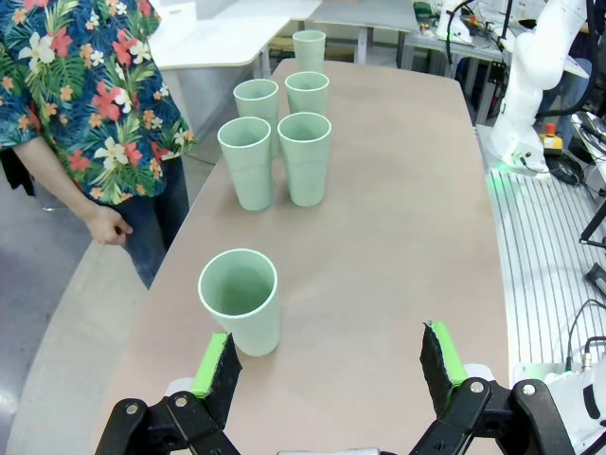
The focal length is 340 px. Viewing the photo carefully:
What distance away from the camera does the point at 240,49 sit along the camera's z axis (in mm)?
1169

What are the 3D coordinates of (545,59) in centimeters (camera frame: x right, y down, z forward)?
(59.5, -47.3, 62.5)

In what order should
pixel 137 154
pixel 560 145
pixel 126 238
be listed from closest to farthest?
1. pixel 137 154
2. pixel 126 238
3. pixel 560 145

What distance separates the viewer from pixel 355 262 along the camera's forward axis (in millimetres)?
574

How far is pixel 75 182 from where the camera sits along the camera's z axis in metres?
0.611

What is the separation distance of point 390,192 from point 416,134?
23.9cm

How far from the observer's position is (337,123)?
826 millimetres

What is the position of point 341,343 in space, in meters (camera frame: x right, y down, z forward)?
(0.045, 0.142, 0.487)

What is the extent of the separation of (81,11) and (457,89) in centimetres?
106.0

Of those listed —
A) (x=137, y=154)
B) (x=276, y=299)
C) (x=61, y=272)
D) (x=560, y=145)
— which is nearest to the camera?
(x=276, y=299)

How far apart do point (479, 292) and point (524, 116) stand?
0.635 meters

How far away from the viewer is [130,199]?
736 millimetres

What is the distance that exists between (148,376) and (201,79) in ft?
7.531

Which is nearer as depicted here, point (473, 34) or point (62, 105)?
point (62, 105)

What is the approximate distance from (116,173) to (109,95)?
0.574 feet

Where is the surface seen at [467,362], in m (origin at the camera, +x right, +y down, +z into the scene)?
(0.236, 0.174, 0.459)

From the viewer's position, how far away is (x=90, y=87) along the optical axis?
508 mm

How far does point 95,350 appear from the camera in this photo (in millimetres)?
1368

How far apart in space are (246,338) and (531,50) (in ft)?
3.076

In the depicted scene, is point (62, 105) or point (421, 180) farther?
point (421, 180)

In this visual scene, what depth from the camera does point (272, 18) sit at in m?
1.447

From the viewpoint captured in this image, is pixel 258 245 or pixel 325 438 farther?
pixel 258 245

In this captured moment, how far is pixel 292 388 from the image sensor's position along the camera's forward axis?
1.470 ft
